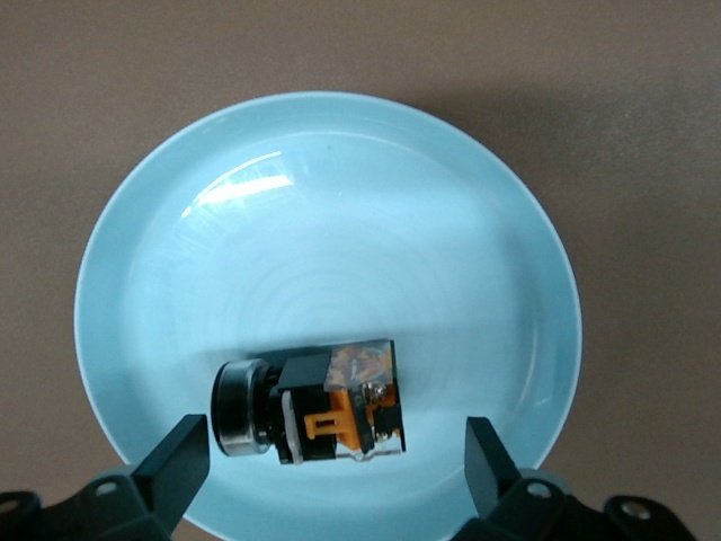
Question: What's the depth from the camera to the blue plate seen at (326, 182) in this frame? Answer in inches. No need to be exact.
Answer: 6 in

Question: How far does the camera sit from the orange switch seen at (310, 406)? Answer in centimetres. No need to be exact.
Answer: 14 cm

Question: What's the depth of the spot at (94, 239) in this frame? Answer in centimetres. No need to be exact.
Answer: 15 cm

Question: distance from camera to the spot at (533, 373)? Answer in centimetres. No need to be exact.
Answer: 17 cm

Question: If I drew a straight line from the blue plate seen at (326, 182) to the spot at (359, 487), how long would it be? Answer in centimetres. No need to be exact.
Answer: 13 cm

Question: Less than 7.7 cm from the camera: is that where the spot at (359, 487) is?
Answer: no

